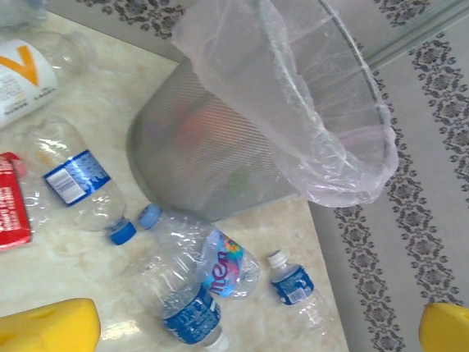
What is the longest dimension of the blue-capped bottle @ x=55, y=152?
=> Approx. 15.4 centimetres.
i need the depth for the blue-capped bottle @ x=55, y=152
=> Approx. 33.1 centimetres.
